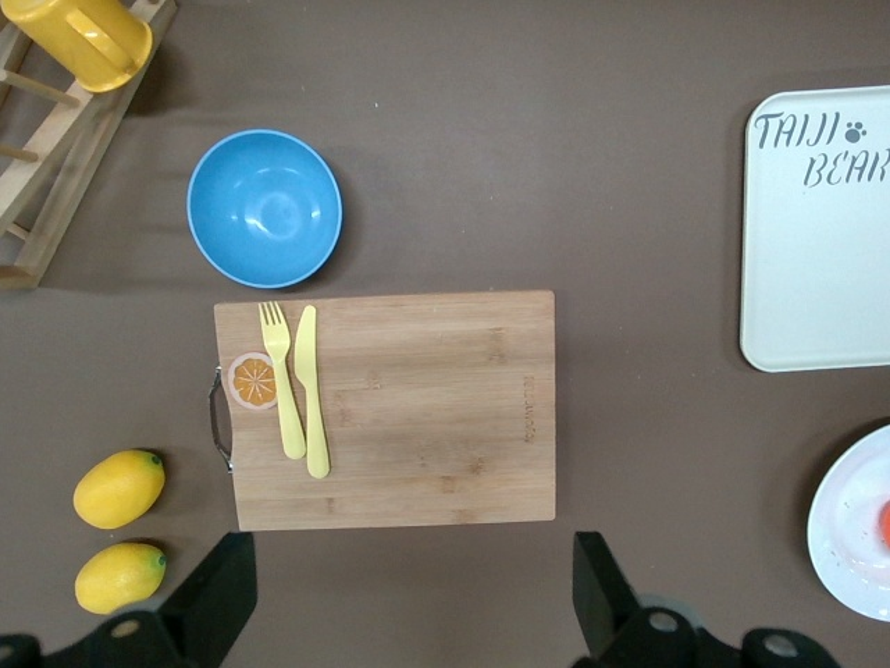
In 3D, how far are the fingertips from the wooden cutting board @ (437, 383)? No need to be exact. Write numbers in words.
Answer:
Three hundred seventy-three millimetres.
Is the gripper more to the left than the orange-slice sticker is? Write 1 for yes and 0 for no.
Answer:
0
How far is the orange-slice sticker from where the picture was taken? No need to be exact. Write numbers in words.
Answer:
Five hundred thirty-three millimetres.
